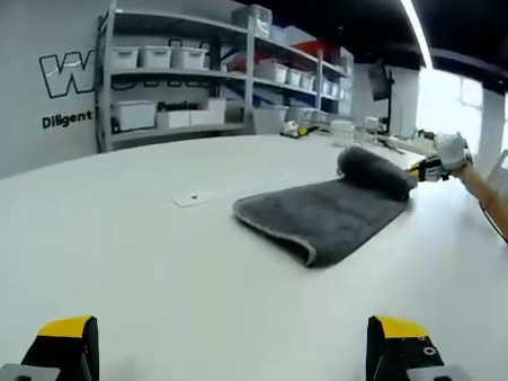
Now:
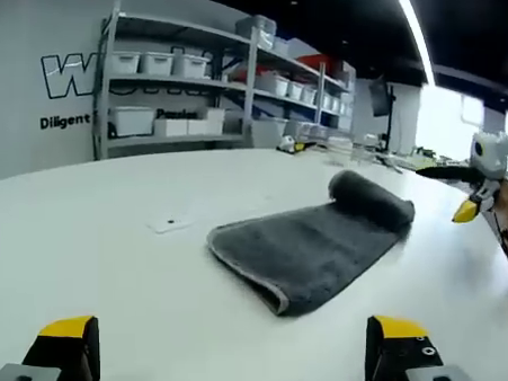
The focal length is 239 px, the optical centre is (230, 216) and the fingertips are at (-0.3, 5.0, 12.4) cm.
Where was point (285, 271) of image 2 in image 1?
[308, 231]
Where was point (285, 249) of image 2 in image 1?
[305, 214]
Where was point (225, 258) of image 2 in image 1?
[253, 222]
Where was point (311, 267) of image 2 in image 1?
[330, 228]
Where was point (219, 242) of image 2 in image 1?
[244, 210]
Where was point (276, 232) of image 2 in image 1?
[294, 202]
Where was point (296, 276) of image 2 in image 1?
[319, 234]
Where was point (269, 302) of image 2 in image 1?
[298, 256]
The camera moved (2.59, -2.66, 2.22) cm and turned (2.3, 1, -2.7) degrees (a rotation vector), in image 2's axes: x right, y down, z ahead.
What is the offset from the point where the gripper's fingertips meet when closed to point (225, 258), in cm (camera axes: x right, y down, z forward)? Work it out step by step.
Match in image 1: (253, 222)
Lens distortion: small
Without the rotation = (253, 222) rotated by (-2.3, -1, 2.7) degrees = (248, 233)
Shift in y = 233 - 258 = -25 px
Pixels from centre = 233 - 216 = 17 px
Depth = (focal length · move down - pixels from centre · move ahead) / shift = (239 · (-2.66) - 17 · 2.22) / (-25) = (-635.74 - 37.74) / (-25) = -673.48 / (-25) = 26.9 cm
Right of the camera = (x - centre x) · depth / focal length = (225 - 230) · 26.9 / 239 = -0.6 cm
Down from the camera = (y - centre y) · depth / focal length = (258 - 216) · 26.9 / 239 = 4.7 cm
From the fingertips = (right, down, depth) - fingertips = (-0.6, 4.7, 26.9) - (-0.3, 5.0, 12.4) = (-0.3, -0.3, 14.5) cm
Would closing now pinch that exact spot? no
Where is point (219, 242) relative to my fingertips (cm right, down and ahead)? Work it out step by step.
Match in image 1: (244, 210)
Lens distortion: small
Without the rotation = (244, 210) rotated by (-2.3, -1, 2.7) degrees = (240, 220)
Shift in y = 220 - 242 = -22 px
Pixels from centre = 220 - 216 = 4 px
Depth = (focal length · move down - pixels from centre · move ahead) / shift = (239 · (-2.66) - 4 · 2.22) / (-22) = (-635.74 - 8.88) / (-22) = -644.62 / (-22) = 29.3 cm
Right of the camera ≈ -1.5 cm
Down from the camera ≈ 3.3 cm
From the fingertips = (right, down, depth) - fingertips = (-1.5, 3.3, 29.3) - (-0.3, 5.0, 12.4) = (-1.2, -1.7, 16.9) cm
Would closing now pinch that exact spot? no
